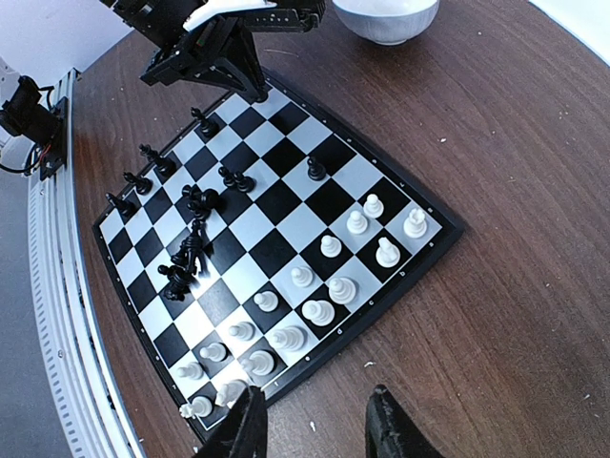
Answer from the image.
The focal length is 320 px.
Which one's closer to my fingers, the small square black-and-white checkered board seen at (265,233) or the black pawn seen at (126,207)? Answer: small square black-and-white checkered board
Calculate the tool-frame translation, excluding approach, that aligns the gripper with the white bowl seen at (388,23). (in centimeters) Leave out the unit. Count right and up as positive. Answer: (+7.5, +16.2)
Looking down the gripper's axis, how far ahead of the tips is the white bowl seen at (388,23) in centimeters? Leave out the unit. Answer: 26.5
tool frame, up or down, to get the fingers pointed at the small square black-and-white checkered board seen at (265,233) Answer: down
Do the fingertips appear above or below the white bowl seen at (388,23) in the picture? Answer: below
